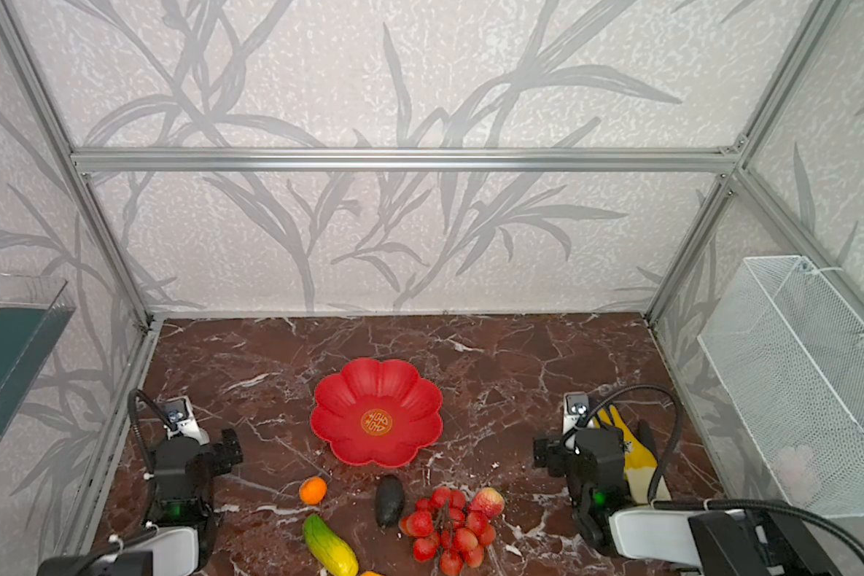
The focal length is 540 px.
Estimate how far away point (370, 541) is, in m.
0.906
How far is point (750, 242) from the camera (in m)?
0.983
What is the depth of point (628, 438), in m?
1.006
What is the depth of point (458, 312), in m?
1.273
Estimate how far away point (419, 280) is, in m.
1.217
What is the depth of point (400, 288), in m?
1.230
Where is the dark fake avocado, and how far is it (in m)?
(390, 491), 0.926 m
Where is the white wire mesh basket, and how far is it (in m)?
(841, 416), 0.642 m
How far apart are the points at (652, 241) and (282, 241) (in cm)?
78.2
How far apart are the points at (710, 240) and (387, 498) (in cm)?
82.8
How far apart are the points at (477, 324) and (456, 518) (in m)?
0.509
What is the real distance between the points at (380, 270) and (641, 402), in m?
0.609
